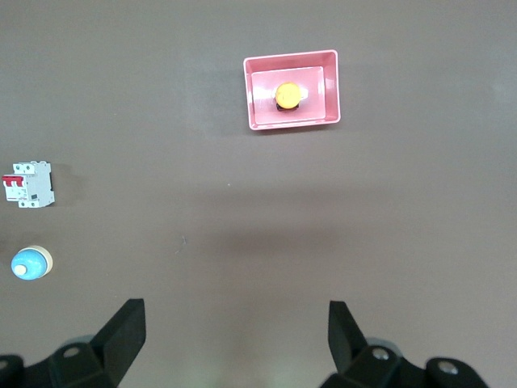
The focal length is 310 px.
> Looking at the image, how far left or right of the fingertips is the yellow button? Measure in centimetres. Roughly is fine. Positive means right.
6
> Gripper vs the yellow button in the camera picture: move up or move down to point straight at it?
up
